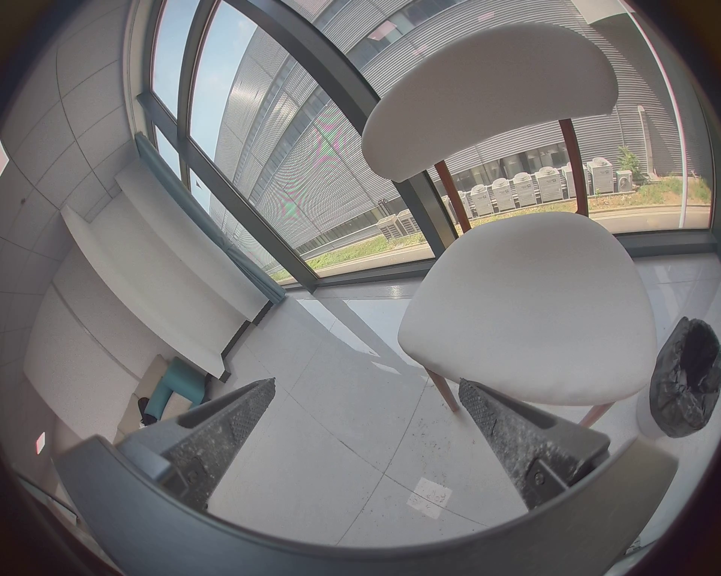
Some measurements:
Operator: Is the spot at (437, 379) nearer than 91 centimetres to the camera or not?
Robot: yep
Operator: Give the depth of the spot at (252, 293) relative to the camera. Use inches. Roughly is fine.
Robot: about 94 inches
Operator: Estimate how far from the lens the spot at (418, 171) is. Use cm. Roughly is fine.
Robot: about 38 centimetres
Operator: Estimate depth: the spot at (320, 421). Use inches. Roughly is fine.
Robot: about 32 inches
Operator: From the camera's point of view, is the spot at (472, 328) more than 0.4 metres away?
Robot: nope
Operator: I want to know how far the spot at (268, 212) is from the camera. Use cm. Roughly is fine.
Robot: about 153 centimetres
